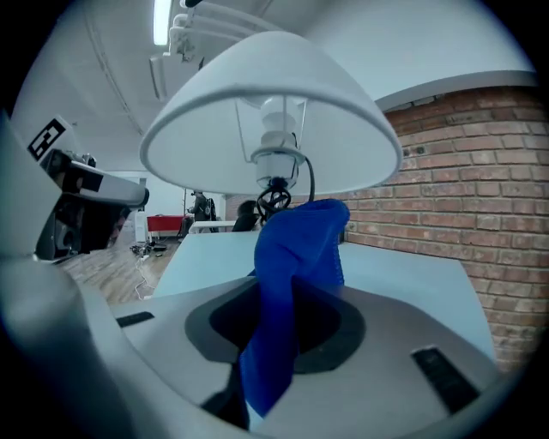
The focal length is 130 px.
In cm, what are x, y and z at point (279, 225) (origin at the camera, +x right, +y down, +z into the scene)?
(0.2, 0.9, 10.9)

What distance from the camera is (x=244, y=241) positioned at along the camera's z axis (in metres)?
0.721

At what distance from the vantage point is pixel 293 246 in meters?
0.102

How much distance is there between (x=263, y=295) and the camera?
9.4 cm

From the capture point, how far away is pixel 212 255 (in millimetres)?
458

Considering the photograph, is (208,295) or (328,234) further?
(328,234)

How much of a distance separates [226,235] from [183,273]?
0.592 m

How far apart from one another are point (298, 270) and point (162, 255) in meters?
3.273

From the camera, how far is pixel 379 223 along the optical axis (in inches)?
21.18

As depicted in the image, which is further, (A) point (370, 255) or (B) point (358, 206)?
(B) point (358, 206)

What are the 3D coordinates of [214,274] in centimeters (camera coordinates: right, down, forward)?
(-17.1, 16.4, 31.6)

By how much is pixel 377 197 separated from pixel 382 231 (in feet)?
0.559

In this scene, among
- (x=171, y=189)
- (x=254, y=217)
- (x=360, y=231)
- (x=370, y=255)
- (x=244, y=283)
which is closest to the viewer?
(x=244, y=283)

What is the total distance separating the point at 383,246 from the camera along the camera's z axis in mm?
513

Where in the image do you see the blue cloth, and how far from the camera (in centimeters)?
[295, 258], 10.1 centimeters

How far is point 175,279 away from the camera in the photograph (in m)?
0.258

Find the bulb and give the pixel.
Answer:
(279,116)

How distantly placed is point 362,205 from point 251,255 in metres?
0.608

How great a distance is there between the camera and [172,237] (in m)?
3.583
